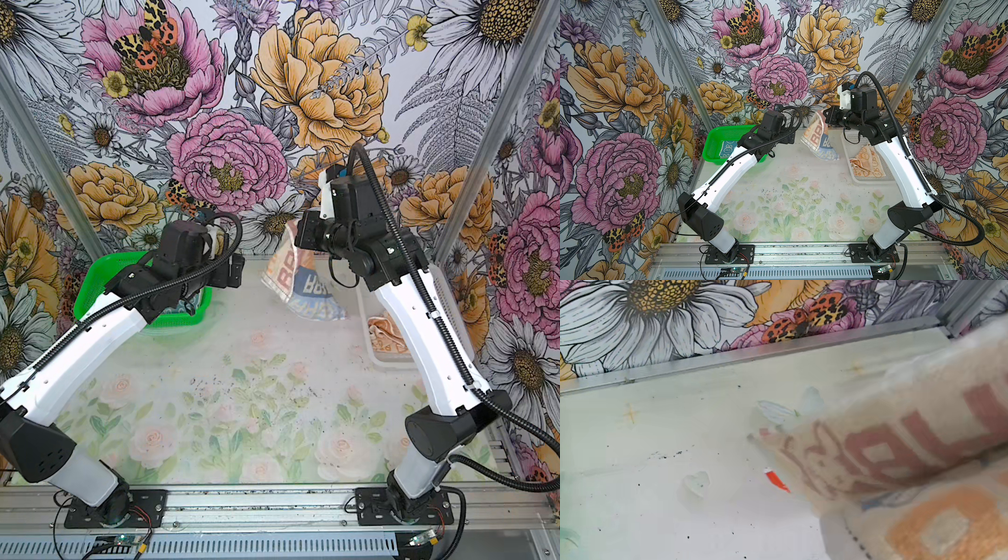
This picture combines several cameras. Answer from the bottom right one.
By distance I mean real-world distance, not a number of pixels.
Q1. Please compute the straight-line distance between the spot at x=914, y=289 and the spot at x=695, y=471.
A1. Around 50.6 centimeters

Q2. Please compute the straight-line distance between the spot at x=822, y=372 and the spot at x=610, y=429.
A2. Around 35.2 centimeters

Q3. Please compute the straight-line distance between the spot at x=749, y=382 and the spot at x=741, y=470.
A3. Around 14.4 centimeters

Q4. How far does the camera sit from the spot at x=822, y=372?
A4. Around 63.4 centimeters

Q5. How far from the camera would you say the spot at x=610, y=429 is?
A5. Around 45.4 centimeters

